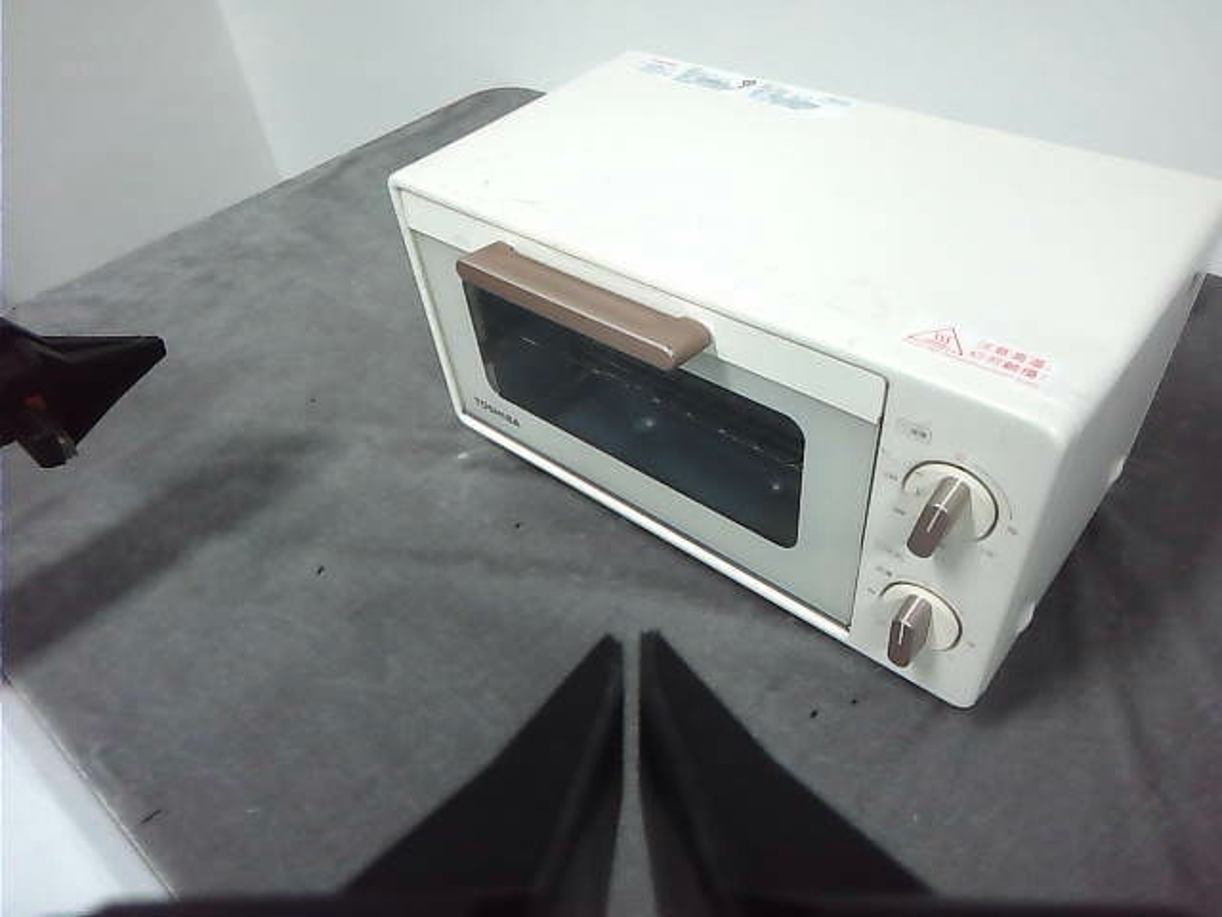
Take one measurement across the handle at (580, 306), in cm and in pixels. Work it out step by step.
Actual span ≈ 2.2 cm
Opposite edges: (572, 329), (590, 284)
Span in the image = √((590 - 572)² + (329 - 284)²) = 48 px
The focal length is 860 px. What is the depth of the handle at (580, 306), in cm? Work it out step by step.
Distance = focal length · actual span / span in the image = 860 · 2.2 / 48 = 39.4 cm
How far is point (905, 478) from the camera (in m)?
0.338
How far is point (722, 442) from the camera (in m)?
0.441
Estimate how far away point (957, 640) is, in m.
0.375
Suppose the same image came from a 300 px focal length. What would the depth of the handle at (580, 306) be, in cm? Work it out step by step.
Distance = focal length · actual span / span in the image = 300 · 2.2 / 48 = 13.8 cm
